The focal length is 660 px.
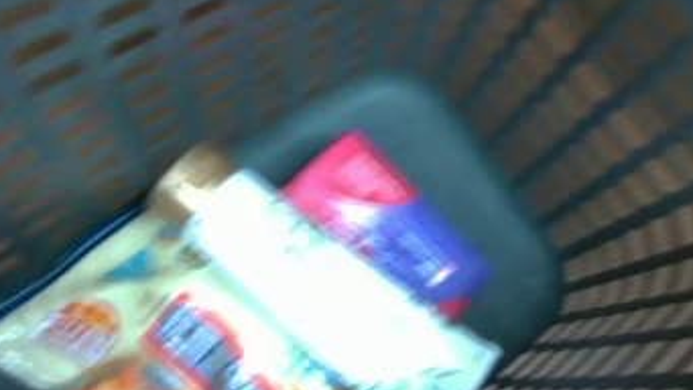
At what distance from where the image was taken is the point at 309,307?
374 millimetres

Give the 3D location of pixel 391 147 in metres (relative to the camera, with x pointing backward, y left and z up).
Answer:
(-0.493, -0.035, 0.035)

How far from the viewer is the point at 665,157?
0.35 m

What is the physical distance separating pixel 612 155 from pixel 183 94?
24.9 cm

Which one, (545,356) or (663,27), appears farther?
(545,356)

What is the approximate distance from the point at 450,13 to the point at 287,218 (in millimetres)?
176

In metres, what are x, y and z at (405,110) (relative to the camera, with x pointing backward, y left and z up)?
(-0.505, -0.046, 0.064)

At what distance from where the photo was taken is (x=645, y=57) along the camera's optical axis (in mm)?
328

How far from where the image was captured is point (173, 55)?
1.125 ft

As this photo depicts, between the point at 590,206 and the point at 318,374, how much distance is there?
0.21m

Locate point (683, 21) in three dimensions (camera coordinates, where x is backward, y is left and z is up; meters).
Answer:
(-0.299, -0.162, 0.084)

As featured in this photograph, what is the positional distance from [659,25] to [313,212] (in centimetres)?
22.0

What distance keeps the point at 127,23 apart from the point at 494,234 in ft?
0.95

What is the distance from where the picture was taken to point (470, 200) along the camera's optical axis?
489 mm

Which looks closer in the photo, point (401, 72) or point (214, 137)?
point (214, 137)

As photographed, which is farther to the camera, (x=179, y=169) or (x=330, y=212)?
(x=330, y=212)

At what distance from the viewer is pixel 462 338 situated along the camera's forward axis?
1.258ft

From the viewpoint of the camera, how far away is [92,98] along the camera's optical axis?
1.095ft

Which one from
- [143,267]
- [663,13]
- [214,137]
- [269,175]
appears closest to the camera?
[663,13]

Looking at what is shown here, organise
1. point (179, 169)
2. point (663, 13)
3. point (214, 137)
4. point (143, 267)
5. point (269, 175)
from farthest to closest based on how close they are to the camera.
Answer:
point (269, 175) > point (214, 137) > point (143, 267) > point (179, 169) > point (663, 13)

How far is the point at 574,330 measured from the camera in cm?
41.1

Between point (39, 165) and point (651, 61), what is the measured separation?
31.4 centimetres

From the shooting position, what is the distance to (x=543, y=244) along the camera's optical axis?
47.7 centimetres
